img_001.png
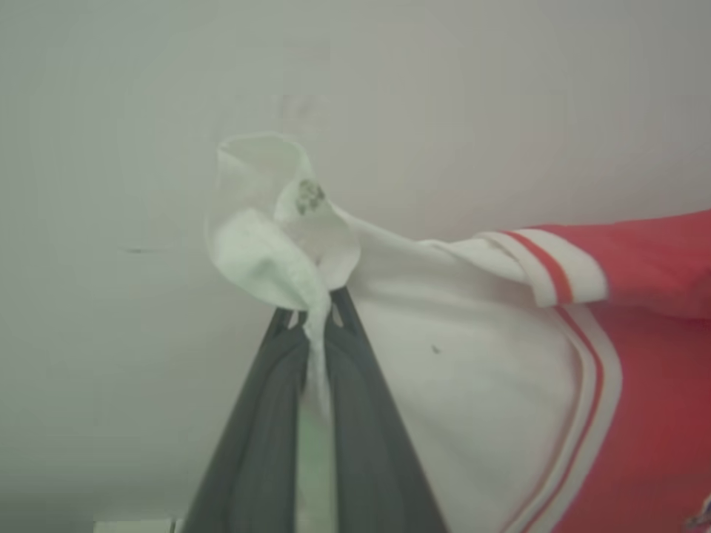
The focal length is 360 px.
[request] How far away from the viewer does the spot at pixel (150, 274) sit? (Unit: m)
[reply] Roughly 0.267 m from the viewpoint.
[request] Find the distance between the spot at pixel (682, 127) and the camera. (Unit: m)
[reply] Maybe 0.247 m.
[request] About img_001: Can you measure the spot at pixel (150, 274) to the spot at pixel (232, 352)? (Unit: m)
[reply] Close to 0.095 m.
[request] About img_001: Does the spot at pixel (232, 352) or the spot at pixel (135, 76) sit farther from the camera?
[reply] The spot at pixel (232, 352) is the farther one.
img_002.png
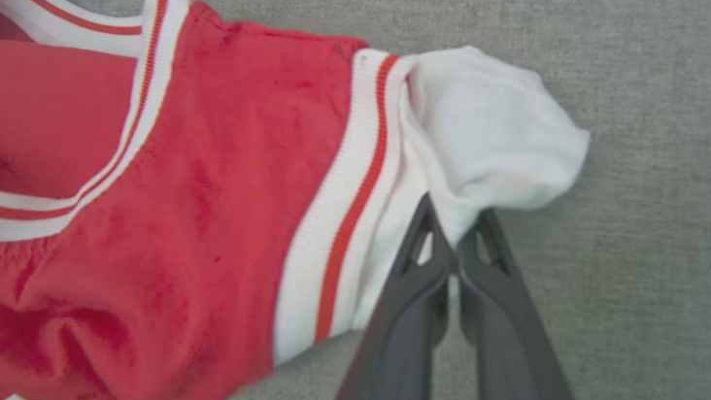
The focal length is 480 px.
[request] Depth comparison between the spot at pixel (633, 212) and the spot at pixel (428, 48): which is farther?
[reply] It's the spot at pixel (428, 48).
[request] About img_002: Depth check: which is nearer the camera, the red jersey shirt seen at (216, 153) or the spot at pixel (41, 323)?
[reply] Going with the red jersey shirt seen at (216, 153).
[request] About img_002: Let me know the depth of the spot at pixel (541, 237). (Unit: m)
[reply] Approximately 0.140 m.
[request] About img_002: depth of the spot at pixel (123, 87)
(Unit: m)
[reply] Depth: 0.175 m.
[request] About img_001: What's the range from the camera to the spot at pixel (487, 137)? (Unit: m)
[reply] 0.241 m from the camera.
